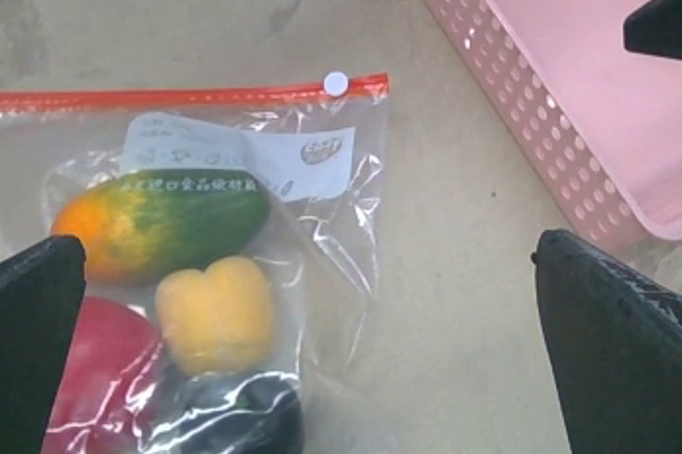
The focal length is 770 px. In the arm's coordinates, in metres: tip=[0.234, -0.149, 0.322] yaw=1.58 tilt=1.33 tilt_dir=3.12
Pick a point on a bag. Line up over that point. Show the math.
Bag: pixel (219, 164)
Where the gripper would land: (265, 418)
Gap right in the image ≈ -0.032 m
Gap up in the image ≈ 0.132 m
Image right, in the arm's axes = (cos(yaw), sin(yaw)) = (cos(1.58), sin(1.58)) = (-0.009, 1.000)
Image up, in the arm's axes = (-sin(yaw), cos(yaw)) = (-1.000, -0.009)
Move = gap right × image right + gap up × image up = -0.032 × (-0.009, 1.000) + 0.132 × (-1.000, -0.009) = (-0.132, -0.033) m
New position = tip + move = (0.234, -0.149) + (-0.132, -0.033) = (0.102, -0.182) m
Distance to move = √((-0.132)² + (-0.033)²) = 0.136 m
Already lined up (within 0.02 m)? 0.136 ≥ 0.02, so no
